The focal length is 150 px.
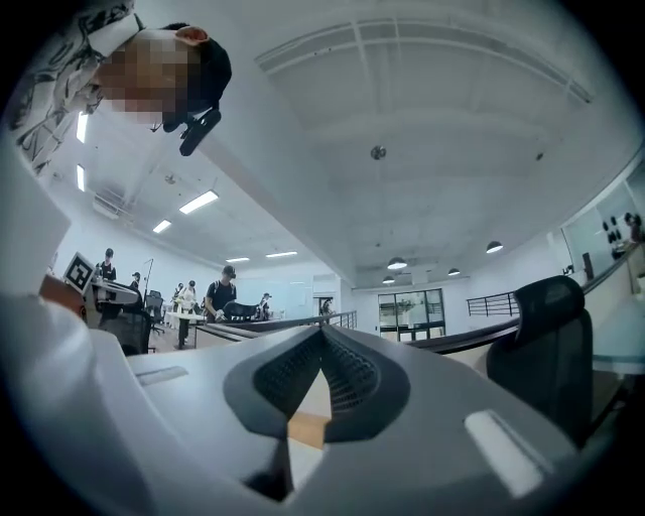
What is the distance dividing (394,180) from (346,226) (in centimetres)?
200.5

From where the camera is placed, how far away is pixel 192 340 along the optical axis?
3.075 meters

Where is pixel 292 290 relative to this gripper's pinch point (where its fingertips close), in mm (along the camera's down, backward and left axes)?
(1424, -5573, 1088)

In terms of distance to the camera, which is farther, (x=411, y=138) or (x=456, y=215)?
(x=456, y=215)

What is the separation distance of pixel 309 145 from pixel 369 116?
1054 millimetres

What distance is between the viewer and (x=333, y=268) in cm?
398.6

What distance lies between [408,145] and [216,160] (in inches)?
111.49

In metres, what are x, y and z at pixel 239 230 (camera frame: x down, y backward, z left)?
(-0.785, -5.071, 2.942)

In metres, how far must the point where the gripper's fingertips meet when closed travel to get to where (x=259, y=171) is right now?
1.472

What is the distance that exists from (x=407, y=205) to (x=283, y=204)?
3348 mm

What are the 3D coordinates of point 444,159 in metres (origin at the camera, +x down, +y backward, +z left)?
(-1.793, -2.206, -2.393)

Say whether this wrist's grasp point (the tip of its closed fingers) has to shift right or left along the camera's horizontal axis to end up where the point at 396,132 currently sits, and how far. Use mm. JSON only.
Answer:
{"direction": "right", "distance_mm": 1211}

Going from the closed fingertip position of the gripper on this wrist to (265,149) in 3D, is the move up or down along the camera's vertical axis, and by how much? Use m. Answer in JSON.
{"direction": "up", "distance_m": 1.067}

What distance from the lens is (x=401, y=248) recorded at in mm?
5664

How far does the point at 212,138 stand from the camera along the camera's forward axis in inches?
30.83

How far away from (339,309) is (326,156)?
14.633 ft

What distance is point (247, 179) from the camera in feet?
3.937

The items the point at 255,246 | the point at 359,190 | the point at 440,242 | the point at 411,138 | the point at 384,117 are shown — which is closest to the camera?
the point at 384,117

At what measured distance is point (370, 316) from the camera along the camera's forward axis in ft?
19.880

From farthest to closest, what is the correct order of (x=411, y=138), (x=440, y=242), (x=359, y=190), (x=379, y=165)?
(x=440, y=242)
(x=359, y=190)
(x=379, y=165)
(x=411, y=138)

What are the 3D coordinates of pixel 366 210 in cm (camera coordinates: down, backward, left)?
(-110.6, -384.9, -118.0)

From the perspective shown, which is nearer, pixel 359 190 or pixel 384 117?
pixel 384 117

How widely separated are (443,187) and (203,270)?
8652 millimetres

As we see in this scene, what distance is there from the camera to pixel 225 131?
2.723 feet

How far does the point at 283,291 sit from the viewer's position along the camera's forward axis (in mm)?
5745

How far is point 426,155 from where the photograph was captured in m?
2.221

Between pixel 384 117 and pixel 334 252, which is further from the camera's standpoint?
pixel 334 252
